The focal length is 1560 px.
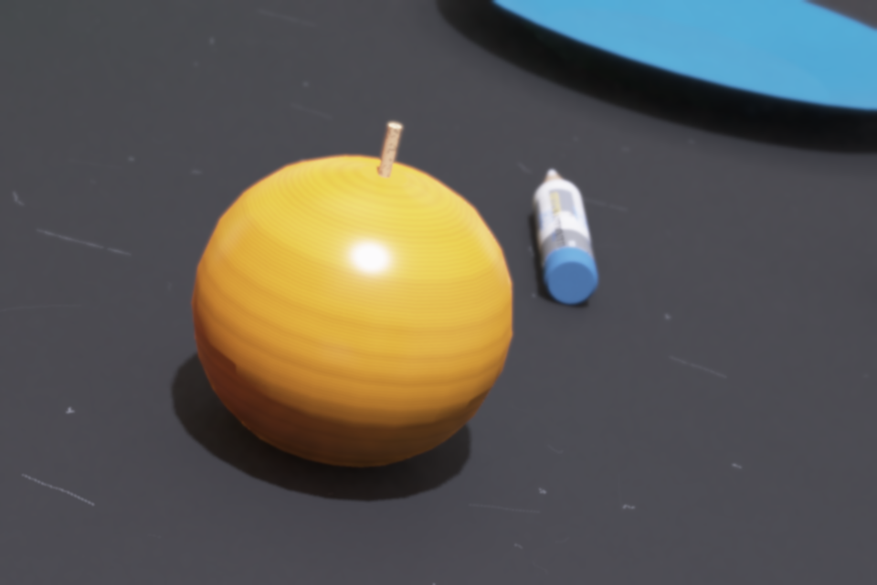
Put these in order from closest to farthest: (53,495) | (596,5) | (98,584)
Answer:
1. (98,584)
2. (53,495)
3. (596,5)

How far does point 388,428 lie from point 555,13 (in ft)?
1.48

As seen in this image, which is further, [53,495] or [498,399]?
[498,399]

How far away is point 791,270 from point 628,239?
0.171ft

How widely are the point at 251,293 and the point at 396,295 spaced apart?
0.03 metres

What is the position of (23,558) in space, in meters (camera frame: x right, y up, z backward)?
(-0.070, -0.045, -0.263)

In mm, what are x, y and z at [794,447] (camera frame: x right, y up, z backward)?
(84, -36, -368)

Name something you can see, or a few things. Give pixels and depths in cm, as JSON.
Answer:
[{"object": "marker", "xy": [564, 242], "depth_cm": 41.8}]

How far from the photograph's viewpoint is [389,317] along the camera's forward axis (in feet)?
0.92

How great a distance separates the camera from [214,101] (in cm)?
50.1

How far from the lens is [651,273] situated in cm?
45.0

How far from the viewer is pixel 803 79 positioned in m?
0.70

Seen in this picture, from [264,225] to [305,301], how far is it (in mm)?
18

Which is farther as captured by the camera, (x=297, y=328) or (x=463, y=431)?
(x=463, y=431)

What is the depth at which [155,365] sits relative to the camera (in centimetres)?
33.4

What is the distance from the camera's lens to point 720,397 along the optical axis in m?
0.38

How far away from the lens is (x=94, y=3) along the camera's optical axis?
1.874 feet

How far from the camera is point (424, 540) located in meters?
0.30
